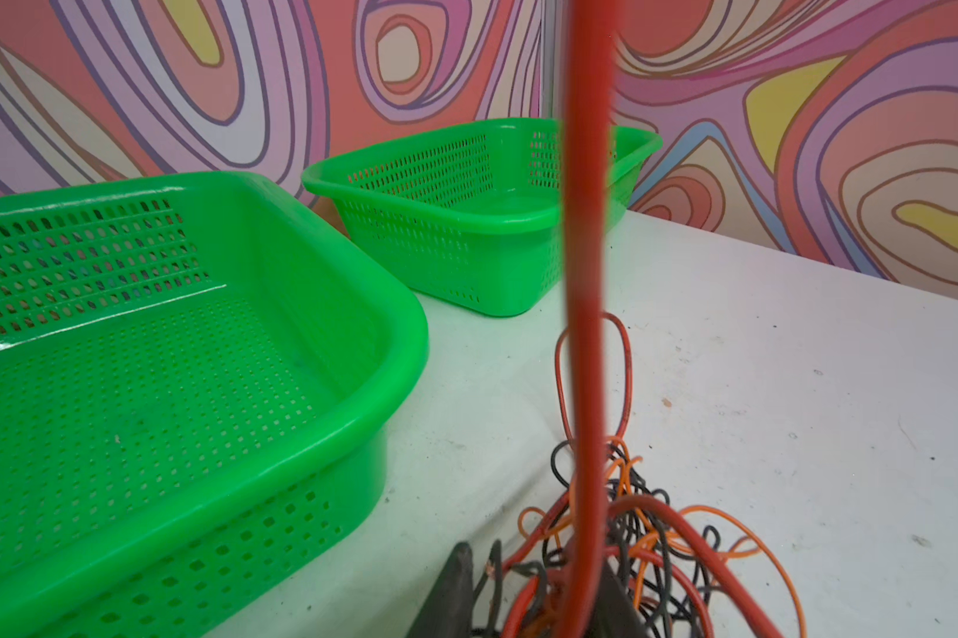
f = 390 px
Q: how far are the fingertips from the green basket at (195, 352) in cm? about 33.0 cm
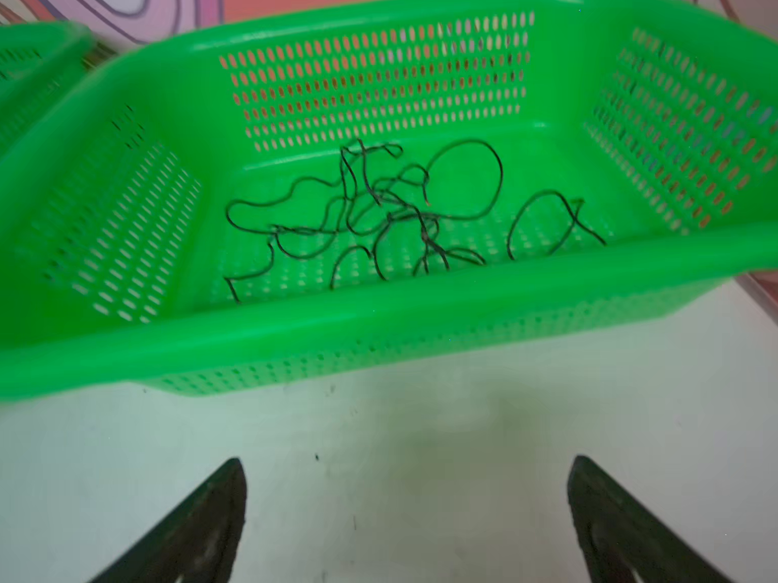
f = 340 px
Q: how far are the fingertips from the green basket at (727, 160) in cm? about 22.5 cm
